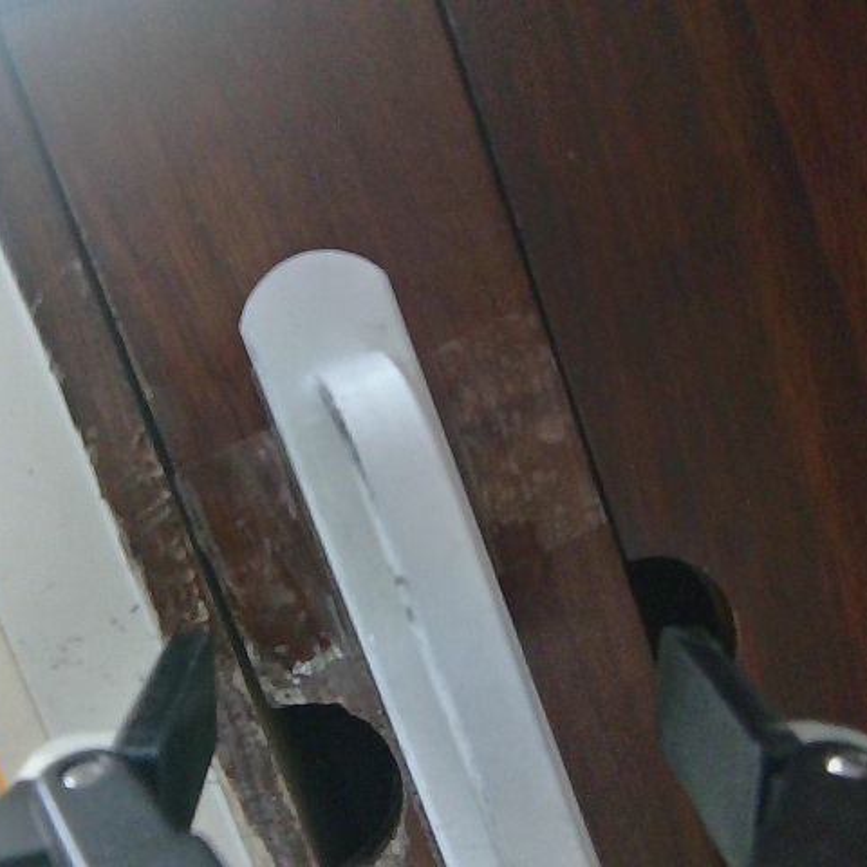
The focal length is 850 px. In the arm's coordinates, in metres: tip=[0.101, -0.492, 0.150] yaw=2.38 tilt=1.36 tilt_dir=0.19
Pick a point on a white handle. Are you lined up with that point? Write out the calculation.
White handle: at (405, 598)
Going straight down, the gripper lands at: (435, 635)
Error right in the picture ≈ -0.002 m
Error up in the picture ≈ 0.026 m
Picture right, in the arm's axes = (cos(yaw), sin(yaw)) = (cos(2.38), sin(2.38)) = (-0.724, 0.690)
Picture up, in the arm's axes = (-sin(yaw), cos(yaw)) = (-0.690, -0.724)
Move = error right * picture right + error up * picture up = -0.002 * (-0.724, 0.690) + 0.026 * (-0.690, -0.724) = (-0.016, -0.020) m
Goal = tip + move = (0.101, -0.492) + (-0.016, -0.020) = (0.085, -0.512) m
Length of the move = sqrt((-0.016)^2 + (-0.020)^2) = 0.026 m
Lined up (within 0.02 m)? 0.026 >= 0.02, so no
